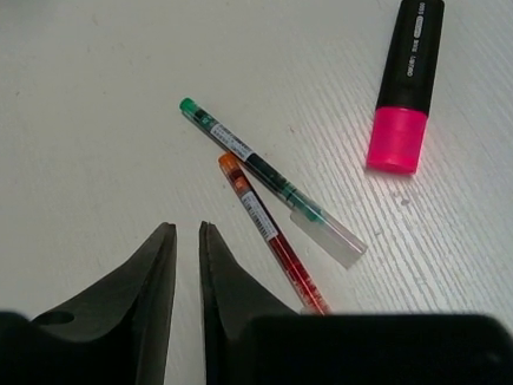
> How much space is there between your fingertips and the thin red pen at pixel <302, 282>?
121 millimetres.
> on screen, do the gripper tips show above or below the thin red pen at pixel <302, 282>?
Above.
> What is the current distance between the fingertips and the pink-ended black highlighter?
161 millimetres.
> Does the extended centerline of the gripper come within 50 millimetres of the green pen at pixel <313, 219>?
No.
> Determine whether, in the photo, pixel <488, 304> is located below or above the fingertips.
Below.
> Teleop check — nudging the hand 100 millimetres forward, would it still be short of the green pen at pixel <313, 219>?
No.
